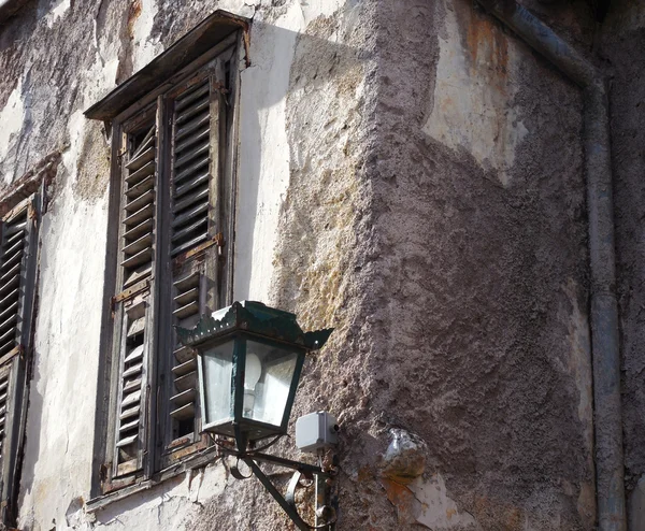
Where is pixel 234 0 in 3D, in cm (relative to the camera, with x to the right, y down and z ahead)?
(-39, -119, 662)

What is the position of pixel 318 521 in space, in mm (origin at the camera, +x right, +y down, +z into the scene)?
(-13, 873, 5016)

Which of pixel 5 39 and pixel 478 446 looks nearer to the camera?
pixel 478 446

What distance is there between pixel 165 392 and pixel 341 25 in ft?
5.44

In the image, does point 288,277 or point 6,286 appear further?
point 6,286

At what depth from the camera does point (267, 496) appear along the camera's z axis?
17.5 feet

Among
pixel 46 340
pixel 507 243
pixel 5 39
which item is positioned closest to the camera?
pixel 507 243

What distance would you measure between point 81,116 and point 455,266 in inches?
105

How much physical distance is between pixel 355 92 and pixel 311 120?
0.23 meters

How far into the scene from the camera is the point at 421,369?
5.26m

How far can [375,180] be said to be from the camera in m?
5.48

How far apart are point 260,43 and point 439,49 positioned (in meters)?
0.84

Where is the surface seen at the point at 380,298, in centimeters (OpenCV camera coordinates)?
(21, 12, 529)

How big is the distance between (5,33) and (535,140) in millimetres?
3824

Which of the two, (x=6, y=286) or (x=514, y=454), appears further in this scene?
(x=6, y=286)

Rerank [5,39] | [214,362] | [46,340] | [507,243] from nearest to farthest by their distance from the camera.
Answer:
[214,362] → [507,243] → [46,340] → [5,39]

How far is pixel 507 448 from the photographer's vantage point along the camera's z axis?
213 inches

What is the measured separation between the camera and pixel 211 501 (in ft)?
18.2

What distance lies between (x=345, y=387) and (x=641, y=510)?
1268 mm

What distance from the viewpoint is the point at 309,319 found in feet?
18.0

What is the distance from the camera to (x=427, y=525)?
5.03m

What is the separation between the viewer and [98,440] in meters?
6.27

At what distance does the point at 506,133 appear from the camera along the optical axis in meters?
6.05
